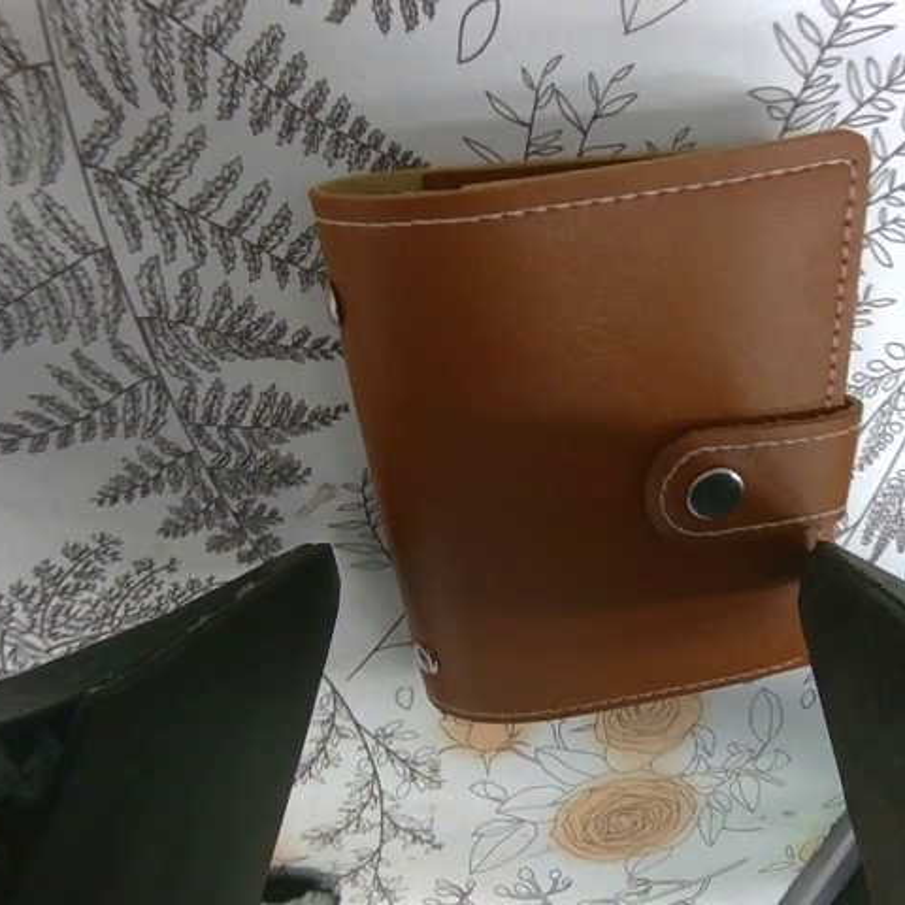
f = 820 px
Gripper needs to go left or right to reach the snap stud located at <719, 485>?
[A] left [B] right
B

